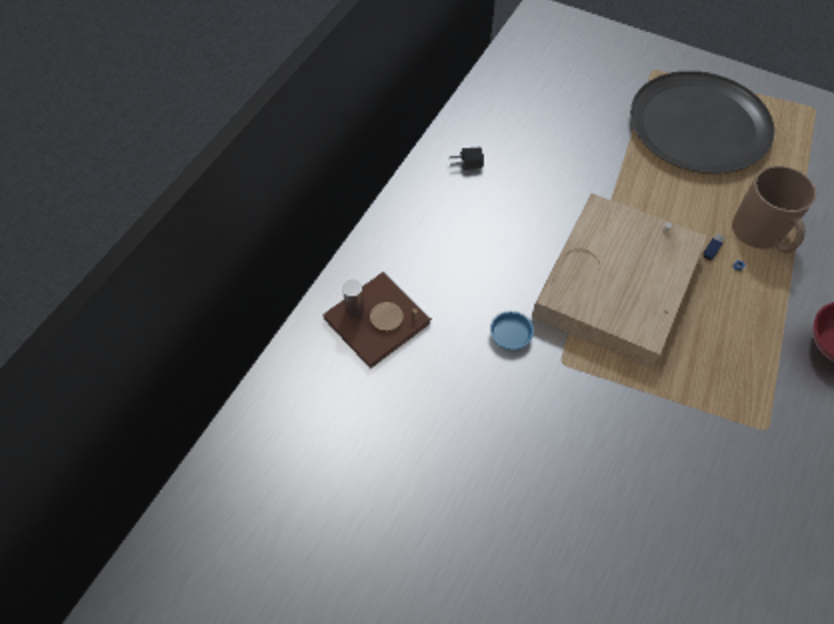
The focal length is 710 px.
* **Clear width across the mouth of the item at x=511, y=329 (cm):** 5.0 centimetres
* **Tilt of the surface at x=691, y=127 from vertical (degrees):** 90 degrees
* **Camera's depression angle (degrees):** 59 degrees
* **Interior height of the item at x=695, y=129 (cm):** 1.1 centimetres
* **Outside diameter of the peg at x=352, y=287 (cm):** 2.5 centimetres
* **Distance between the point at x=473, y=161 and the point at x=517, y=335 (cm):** 28.2 centimetres
